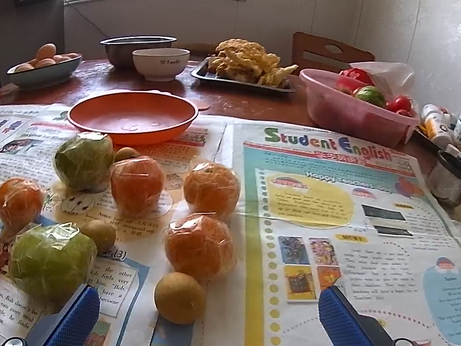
The photo places the white bowl seen at (154, 63) at a depth of 44cm.
Of the small round tan-brown fruit seen at (178, 296) and the steel bowl seen at (119, 49), the one sitting further away is the steel bowl.
The vector from the steel bowl seen at (119, 49) to the white bowl seen at (154, 63) has a length of 15cm.
